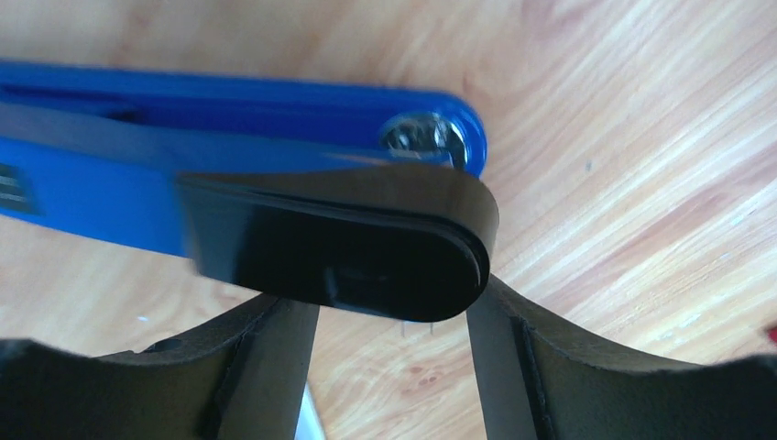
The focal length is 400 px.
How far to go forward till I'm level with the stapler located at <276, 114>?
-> 0.5 inches
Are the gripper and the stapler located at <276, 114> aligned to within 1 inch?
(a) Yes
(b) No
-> b
